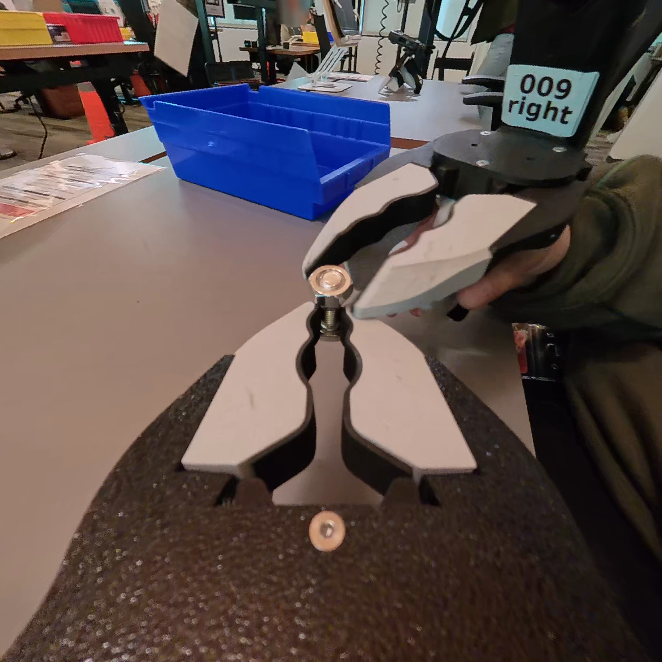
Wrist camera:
If you measured from the camera, would the laminated sheet at (50, 187) or the nut at (329, 334) be closer? -> The nut
depth check: the grey table at (133, 284) beyond the blue bin at (268, 146)? Return a boolean. -> False
I want to know how far the nut at (329, 334) is from the grey table at (133, 284). -> 9.7 inches
Going by depth from the camera, is the surface at (279, 299) the nearer one relative to the silver hex bolt at (329, 283)? Return a boolean. -> False
I want to know how far the surface at (644, 317) is from the laminated sheet at (50, 187). -> 27.2 inches
Find which of the surface at (319, 324) and the surface at (644, 317) lies farther from the camera. -> The surface at (644, 317)
What's the z-distance of the surface at (16, 378) from the camera? -> 8.0 inches
Camera-to-surface at (625, 354) range? -> 8.6 inches
